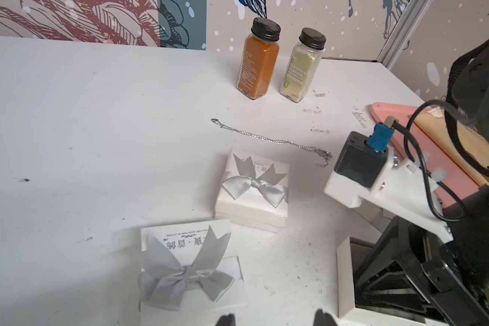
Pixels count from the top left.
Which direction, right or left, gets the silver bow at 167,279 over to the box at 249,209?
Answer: Right.
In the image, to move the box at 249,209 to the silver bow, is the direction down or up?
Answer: Down.
